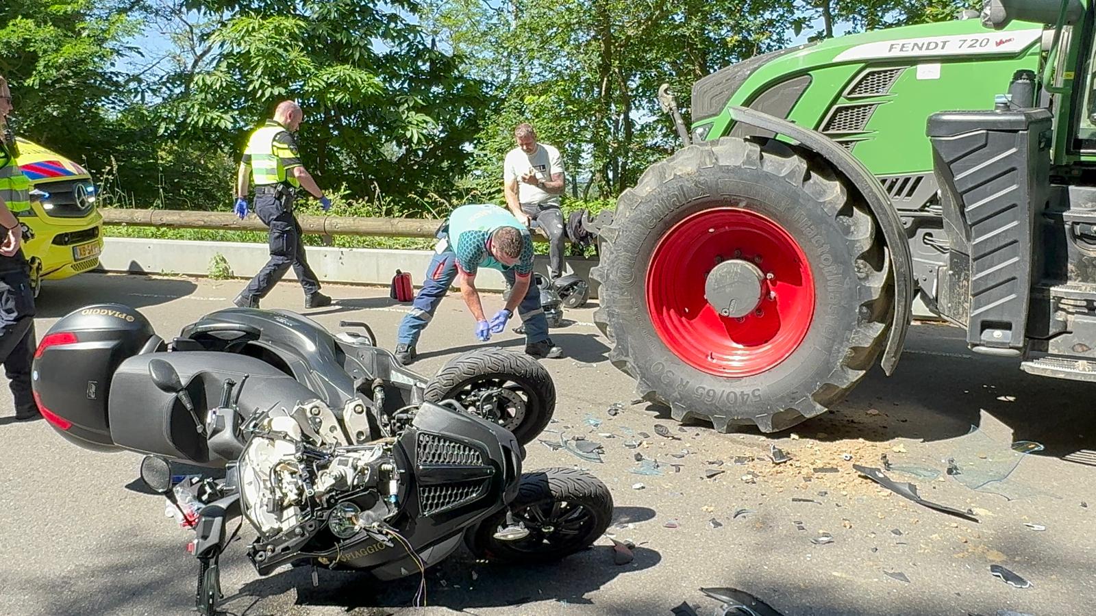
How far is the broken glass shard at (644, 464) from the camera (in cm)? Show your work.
Opposite edges: (631, 470), (662, 470)
Physical span ~ 16.0 cm
Span in pixels = 662 - 631 = 31 px
Focal length ~ 960 px
Depth = focal length * physical span / span in pixels = 960 * 16.0 / 31 = 495.5 cm
